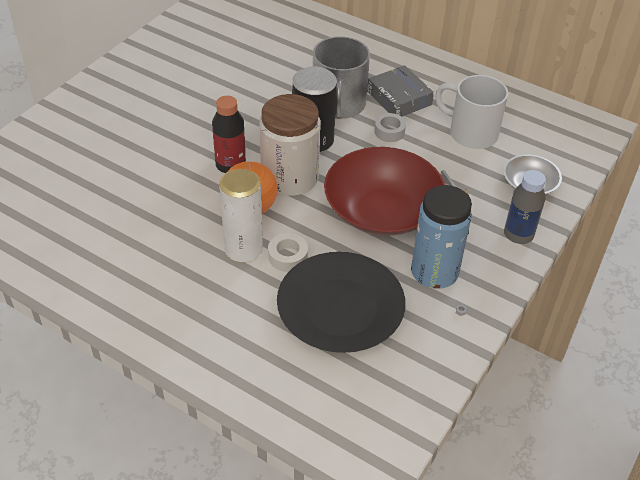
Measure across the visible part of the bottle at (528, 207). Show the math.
Actual size ≈ 4.2 cm
Endpoints: (511, 202), (541, 211)
Size in pixels = sqrt((541 - 511)^2 + (211 - 202)^2) = 31 px
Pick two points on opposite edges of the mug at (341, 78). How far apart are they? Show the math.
Actual size ≈ 13.2 cm
Endpoints: (341, 36), (341, 118)
Size in pixels = 118 - 36 = 82 px
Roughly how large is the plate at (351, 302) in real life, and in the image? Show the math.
Actual size ≈ 16.7 cm
Endpoints: (277, 302), (405, 302)
Size in pixels = 405 - 277 = 128 px
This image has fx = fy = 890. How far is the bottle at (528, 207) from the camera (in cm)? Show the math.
Distance from the camera = focal length * actual size / size in pixels = 890 * 4.2 / 31 = 120.6 cm
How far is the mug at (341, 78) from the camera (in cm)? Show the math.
Distance from the camera = focal length * actual size / size in pixels = 890 * 13.2 / 82 = 143.3 cm
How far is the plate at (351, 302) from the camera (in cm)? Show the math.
Distance from the camera = focal length * actual size / size in pixels = 890 * 16.7 / 128 = 116.1 cm
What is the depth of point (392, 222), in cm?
128.2
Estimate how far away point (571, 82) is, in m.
1.629
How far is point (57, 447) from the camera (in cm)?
194.9
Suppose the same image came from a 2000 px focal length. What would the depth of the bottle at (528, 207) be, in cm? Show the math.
Distance from the camera = focal length * actual size / size in pixels = 2000 * 4.2 / 31 = 271.0 cm
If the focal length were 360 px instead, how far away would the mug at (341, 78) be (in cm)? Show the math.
Distance from the camera = focal length * actual size / size in pixels = 360 * 13.2 / 82 = 58.0 cm
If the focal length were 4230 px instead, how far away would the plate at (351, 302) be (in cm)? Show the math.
Distance from the camera = focal length * actual size / size in pixels = 4230 * 16.7 / 128 = 551.9 cm
